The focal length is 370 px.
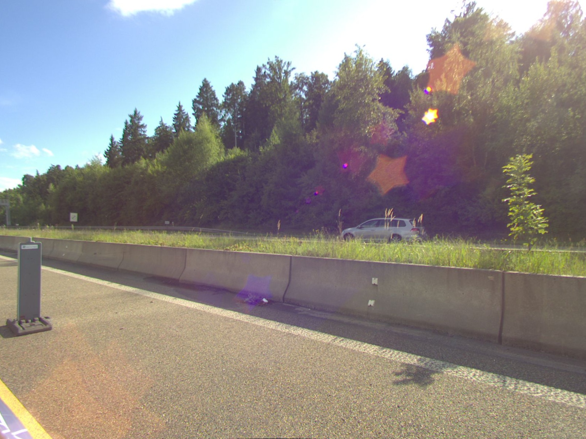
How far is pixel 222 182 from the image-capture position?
43599 millimetres

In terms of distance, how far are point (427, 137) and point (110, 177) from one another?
55278 millimetres

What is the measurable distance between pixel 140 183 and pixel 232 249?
164 feet

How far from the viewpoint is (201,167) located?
149ft

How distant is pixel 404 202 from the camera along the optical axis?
28761mm

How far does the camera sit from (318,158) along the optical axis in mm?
33153

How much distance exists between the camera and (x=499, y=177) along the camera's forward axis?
79.0ft

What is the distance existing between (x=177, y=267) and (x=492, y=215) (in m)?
21.0

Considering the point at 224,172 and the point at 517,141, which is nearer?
the point at 517,141

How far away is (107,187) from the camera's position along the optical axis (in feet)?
201

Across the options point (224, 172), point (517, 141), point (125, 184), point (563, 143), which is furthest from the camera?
point (125, 184)

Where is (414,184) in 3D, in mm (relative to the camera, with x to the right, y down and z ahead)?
(8878, -2503, 27162)

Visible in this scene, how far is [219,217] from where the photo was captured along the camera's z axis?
140 ft

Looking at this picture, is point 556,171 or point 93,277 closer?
point 93,277

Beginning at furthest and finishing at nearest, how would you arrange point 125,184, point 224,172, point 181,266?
point 125,184
point 224,172
point 181,266

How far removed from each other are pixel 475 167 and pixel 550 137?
414cm

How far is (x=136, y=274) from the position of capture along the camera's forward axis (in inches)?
409

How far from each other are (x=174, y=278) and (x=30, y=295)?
120 inches

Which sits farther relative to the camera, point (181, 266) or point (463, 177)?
point (463, 177)

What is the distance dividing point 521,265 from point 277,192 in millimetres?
31289

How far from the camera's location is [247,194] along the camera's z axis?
40.5 m

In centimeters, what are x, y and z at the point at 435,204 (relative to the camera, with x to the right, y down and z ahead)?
(1017, -102, 2658)

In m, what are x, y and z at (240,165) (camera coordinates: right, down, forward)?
(-6.36, -6.34, 43.95)
